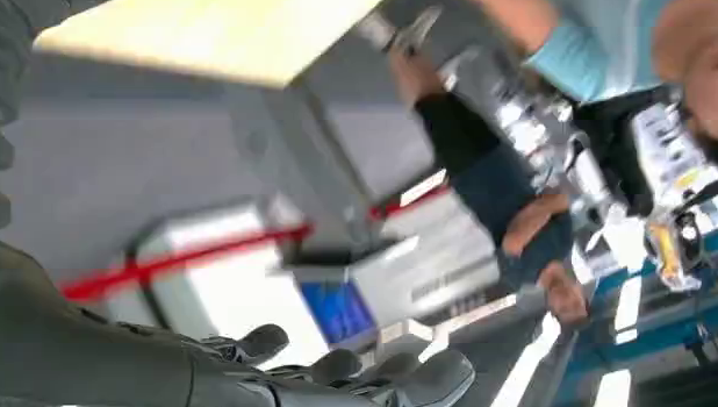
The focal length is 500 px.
farther one between the surface at (495, 221) and the surface at (580, 86): the surface at (495, 221)
farther of the surface at (691, 81) and the surface at (318, 162): the surface at (318, 162)
camera-to-surface at (677, 145) distance: 184cm
the surface at (670, 20) camera range: 79cm
the surface at (270, 111) depth value: 161cm
